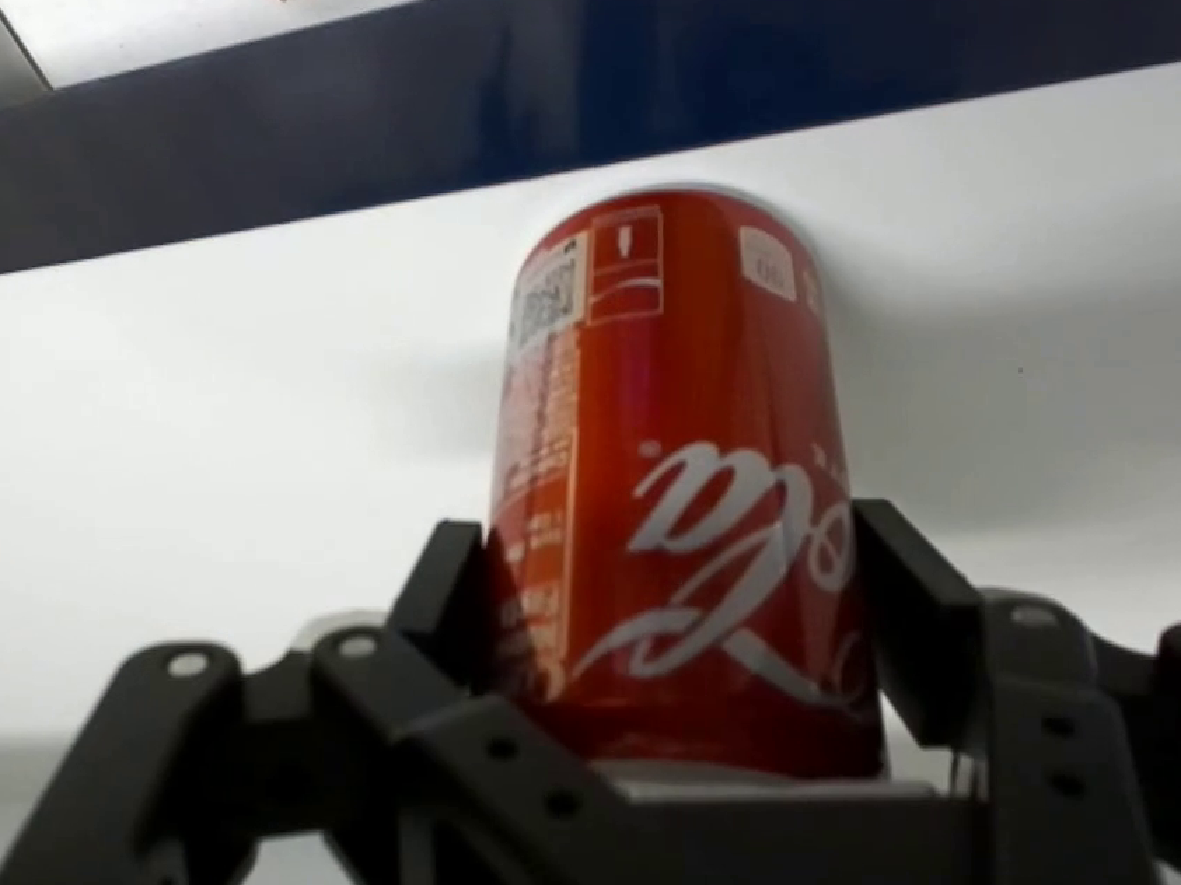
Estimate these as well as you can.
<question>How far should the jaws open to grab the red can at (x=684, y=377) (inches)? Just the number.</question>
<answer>2.0</answer>
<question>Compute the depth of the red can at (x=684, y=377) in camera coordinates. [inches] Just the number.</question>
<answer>5.7</answer>
